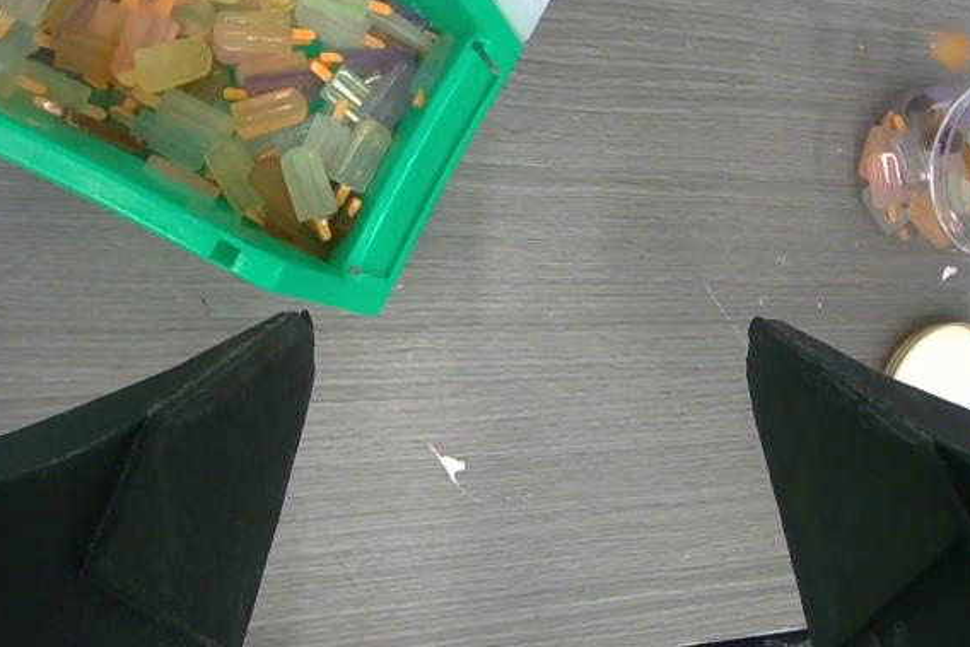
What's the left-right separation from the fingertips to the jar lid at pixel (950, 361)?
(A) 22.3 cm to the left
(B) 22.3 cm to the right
B

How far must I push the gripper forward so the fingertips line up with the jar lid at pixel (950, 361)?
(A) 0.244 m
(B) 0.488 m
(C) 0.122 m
C

